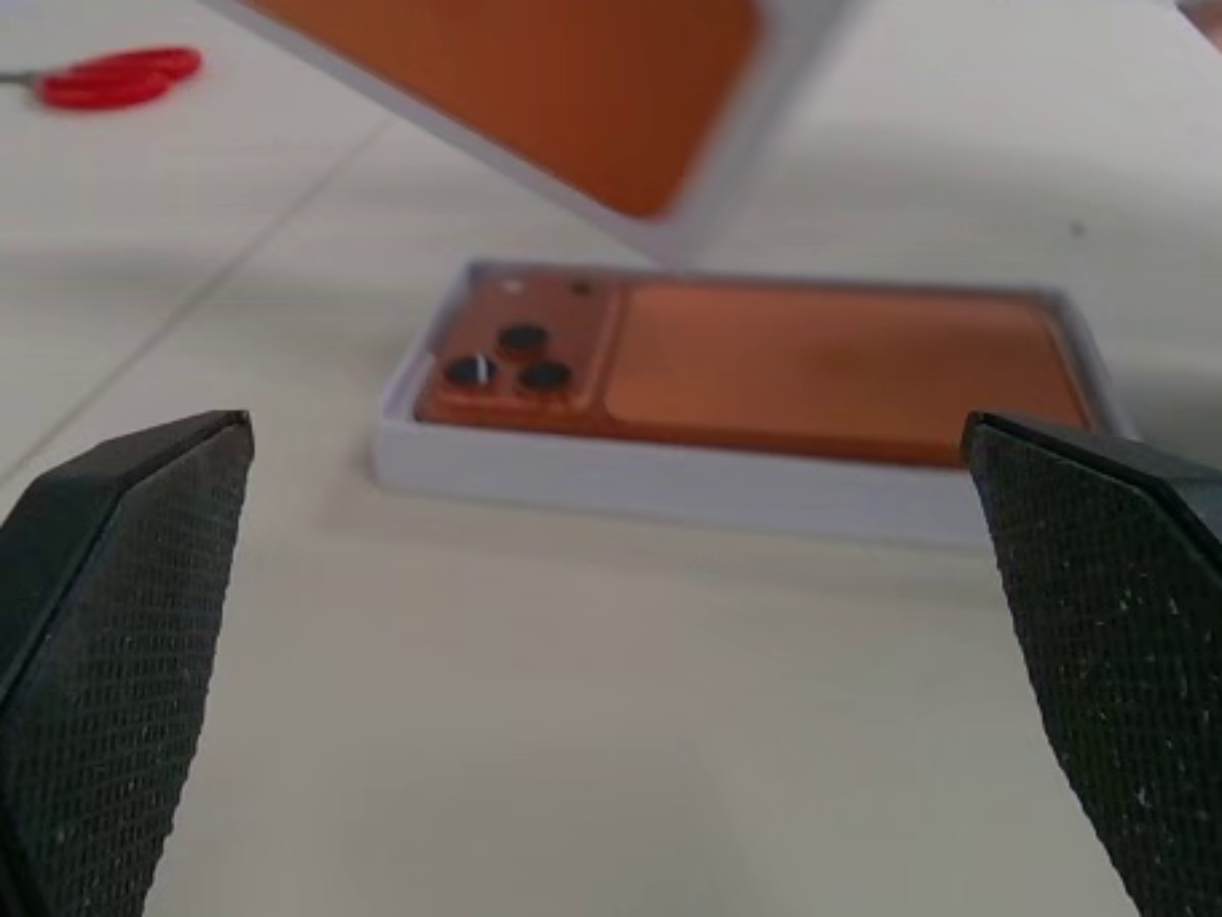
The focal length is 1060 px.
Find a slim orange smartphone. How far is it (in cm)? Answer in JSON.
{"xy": [687, 349], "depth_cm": 27.6}
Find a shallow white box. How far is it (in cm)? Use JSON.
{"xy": [647, 481], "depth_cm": 24.8}
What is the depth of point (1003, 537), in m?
0.095
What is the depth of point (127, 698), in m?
0.072
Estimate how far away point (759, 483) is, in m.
0.242
